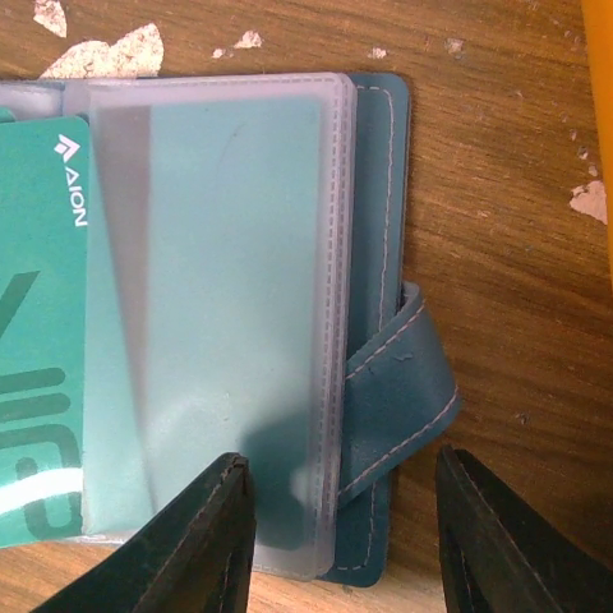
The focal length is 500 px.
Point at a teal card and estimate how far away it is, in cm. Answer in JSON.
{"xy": [12, 181], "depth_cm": 10.0}
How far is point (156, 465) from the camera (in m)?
0.099
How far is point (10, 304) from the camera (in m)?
0.102
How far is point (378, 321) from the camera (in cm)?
9.7
